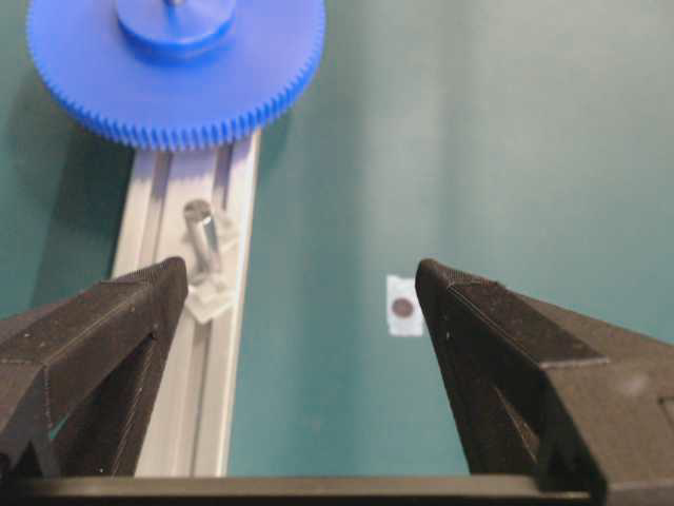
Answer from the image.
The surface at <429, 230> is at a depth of 37.6 cm.
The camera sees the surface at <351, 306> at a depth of 35.5 cm.
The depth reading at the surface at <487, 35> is 44.4 cm.
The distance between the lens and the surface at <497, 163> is 39.8 cm.
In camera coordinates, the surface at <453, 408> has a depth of 14.0 cm.
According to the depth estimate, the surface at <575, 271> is 37.0 cm from the camera.
